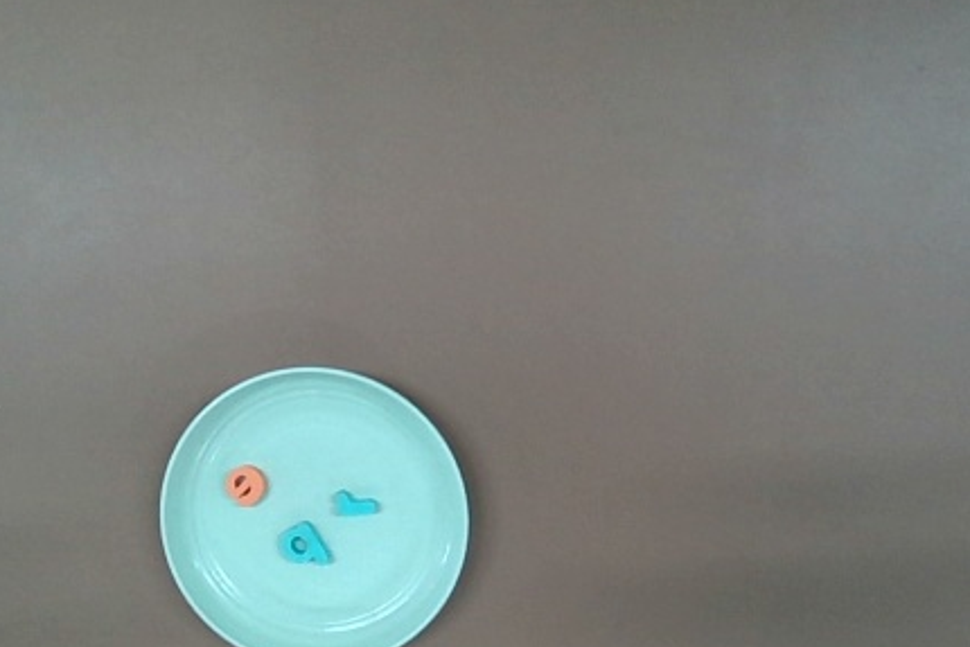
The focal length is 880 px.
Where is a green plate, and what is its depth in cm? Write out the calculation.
Position in the image: (325, 429)
Edge pixels: (161, 518), (468, 518)
Span in the image = 468 - 161 = 307 px
True span ≈ 19.8 cm
Distance from the camera = focal length · true span / span in the image = 880 · 19.8 / 307 = 56.8 cm
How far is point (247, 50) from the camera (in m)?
0.55
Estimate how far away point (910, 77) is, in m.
0.54
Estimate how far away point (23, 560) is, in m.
0.60
